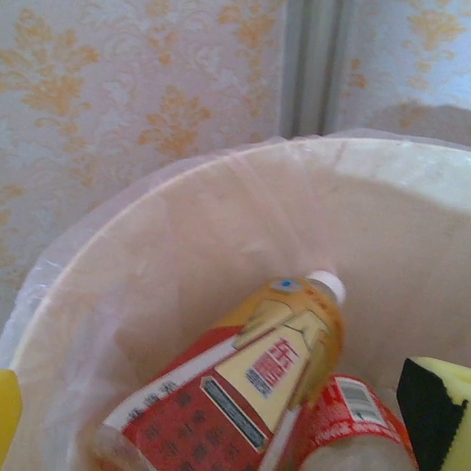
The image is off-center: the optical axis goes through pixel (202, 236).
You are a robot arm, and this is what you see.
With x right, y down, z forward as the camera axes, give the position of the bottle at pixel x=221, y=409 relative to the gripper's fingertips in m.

0.007, 0.037, 0.065

